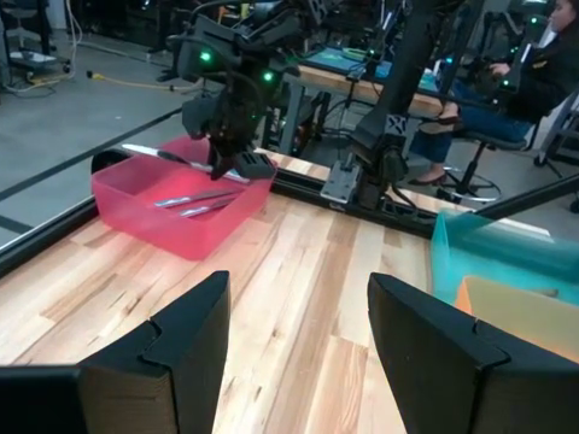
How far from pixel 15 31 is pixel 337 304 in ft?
14.798

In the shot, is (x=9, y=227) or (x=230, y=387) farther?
(x=9, y=227)

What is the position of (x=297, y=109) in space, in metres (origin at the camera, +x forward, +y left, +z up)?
(2.099, -0.038, 0.575)

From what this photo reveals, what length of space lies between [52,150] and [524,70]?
104.11 inches

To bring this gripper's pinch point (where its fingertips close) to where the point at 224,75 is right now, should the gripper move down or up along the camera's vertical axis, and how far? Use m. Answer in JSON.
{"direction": "up", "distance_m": 0.196}

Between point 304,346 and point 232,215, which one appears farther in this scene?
point 232,215

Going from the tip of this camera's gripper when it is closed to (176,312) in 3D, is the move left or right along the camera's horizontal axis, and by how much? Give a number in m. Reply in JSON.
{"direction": "left", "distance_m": 0.025}

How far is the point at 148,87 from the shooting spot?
3835 mm

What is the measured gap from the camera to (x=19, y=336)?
0.351 meters

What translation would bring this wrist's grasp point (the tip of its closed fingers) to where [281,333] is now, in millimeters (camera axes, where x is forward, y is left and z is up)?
(318, 12, -108)

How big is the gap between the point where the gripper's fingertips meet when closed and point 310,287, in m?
0.403

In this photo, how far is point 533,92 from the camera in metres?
1.941

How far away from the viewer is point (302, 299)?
18.98 inches

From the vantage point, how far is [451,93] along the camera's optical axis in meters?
2.082

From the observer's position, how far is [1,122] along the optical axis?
2.539m

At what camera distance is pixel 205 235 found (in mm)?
479

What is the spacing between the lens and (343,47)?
100.51 inches

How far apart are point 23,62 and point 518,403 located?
422.1 centimetres

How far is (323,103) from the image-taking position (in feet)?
9.901

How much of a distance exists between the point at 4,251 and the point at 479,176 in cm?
311.7

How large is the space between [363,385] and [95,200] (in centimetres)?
40.2

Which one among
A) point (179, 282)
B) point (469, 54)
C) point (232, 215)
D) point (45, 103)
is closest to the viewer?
point (179, 282)

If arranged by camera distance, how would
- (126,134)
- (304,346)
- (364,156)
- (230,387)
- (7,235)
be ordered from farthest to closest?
(126,134) > (7,235) > (364,156) > (304,346) > (230,387)

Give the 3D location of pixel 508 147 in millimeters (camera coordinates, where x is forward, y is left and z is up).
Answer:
(2263, -1220, 387)

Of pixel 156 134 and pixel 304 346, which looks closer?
pixel 304 346

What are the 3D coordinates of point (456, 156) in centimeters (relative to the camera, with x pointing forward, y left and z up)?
(309.9, -128.0, 46.8)

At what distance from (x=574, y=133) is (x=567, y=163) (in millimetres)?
297
